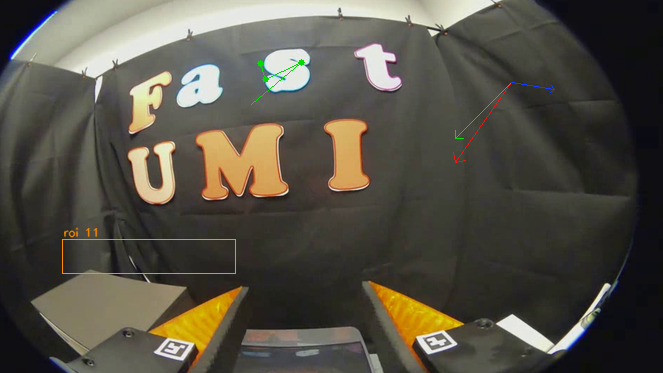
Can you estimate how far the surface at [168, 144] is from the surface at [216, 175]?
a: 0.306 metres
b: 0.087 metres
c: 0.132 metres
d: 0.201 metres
a
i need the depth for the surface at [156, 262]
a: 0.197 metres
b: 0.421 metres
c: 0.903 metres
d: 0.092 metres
c
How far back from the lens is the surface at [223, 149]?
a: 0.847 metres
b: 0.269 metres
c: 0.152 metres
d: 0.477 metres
a
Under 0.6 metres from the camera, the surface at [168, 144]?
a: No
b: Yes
a
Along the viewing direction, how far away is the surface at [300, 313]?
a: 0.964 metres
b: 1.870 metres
a
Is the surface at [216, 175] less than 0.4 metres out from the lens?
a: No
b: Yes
a
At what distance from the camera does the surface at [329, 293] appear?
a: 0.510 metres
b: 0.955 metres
b
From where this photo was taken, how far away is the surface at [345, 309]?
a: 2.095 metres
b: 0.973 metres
b
